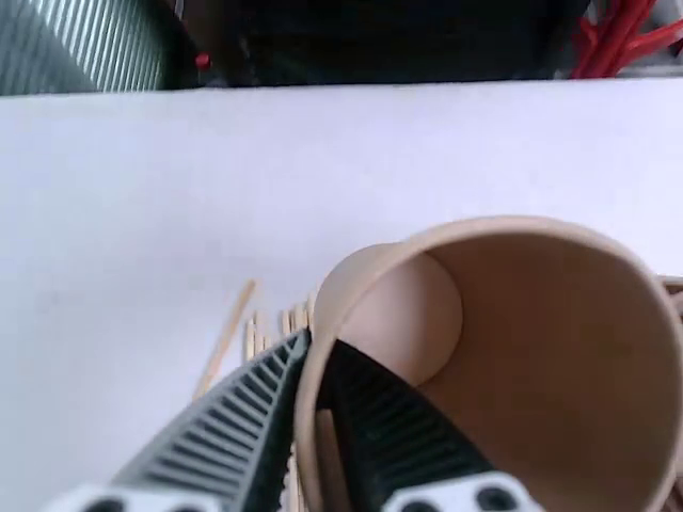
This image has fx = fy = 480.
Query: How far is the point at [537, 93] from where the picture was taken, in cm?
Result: 38.8 cm
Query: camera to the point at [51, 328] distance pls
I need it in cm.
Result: 33.3 cm
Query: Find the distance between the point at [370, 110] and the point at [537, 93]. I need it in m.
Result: 0.133 m
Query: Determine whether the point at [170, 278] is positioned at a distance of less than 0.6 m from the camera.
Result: Yes
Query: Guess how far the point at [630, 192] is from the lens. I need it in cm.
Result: 34.8 cm
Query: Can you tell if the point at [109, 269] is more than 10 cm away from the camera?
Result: Yes
